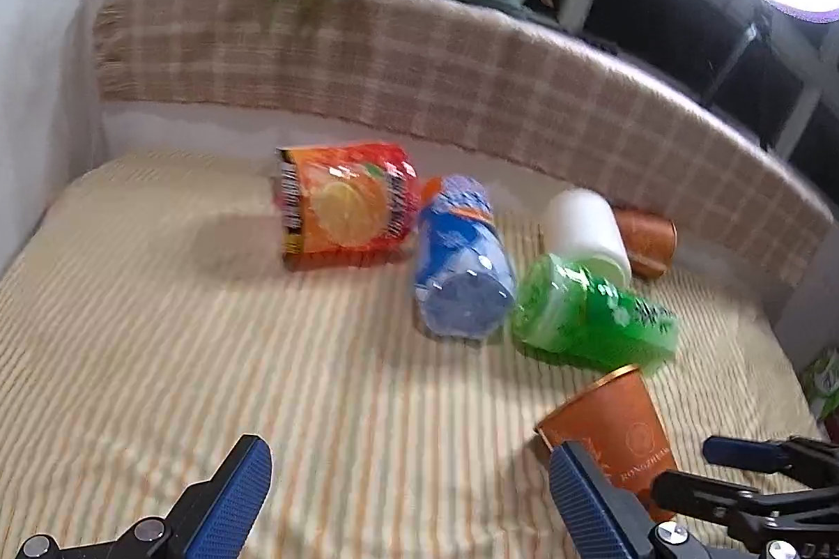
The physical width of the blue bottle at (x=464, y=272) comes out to 57 millimetres.
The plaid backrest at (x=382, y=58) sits 312 millimetres from the camera.
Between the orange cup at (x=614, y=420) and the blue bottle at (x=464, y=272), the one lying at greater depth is the blue bottle.
